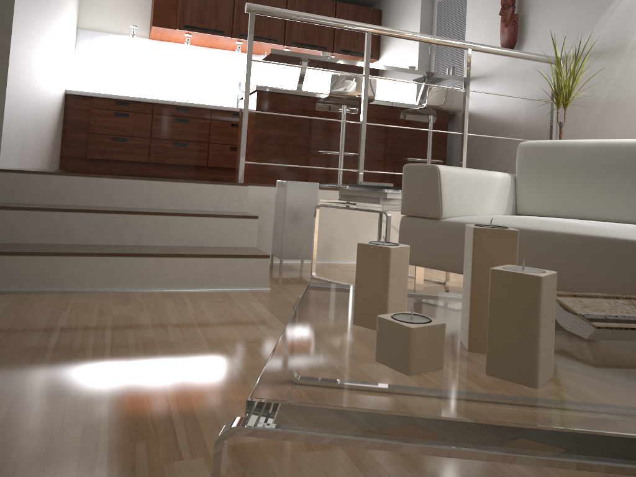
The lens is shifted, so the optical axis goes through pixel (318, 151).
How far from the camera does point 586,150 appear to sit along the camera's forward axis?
230cm

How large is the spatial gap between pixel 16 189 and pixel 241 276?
3.69 feet

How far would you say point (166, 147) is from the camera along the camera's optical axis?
230 inches

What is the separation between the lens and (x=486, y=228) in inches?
31.6

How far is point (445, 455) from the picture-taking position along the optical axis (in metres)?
0.56

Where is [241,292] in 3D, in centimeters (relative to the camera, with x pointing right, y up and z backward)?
(-32, -59, -229)

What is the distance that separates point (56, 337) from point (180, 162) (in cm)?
444

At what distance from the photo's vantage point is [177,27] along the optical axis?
592 cm

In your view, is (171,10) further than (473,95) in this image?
Yes

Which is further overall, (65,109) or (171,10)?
(171,10)

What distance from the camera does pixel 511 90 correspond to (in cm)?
443

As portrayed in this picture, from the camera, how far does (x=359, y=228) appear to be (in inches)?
132

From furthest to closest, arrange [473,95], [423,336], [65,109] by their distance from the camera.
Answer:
[65,109]
[473,95]
[423,336]

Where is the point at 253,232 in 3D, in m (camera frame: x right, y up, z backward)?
(-0.31, -0.39, -2.62)

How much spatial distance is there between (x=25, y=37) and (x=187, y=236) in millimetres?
1597

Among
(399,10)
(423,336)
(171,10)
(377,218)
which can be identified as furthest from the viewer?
(399,10)

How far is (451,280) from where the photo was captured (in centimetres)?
292

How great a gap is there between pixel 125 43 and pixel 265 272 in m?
4.78

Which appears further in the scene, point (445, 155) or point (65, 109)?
point (65, 109)

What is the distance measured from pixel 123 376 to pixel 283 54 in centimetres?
337

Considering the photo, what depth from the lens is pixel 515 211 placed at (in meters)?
2.43

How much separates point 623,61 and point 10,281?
3557 mm

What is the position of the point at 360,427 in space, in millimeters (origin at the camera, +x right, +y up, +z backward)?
(44, -288, -567)
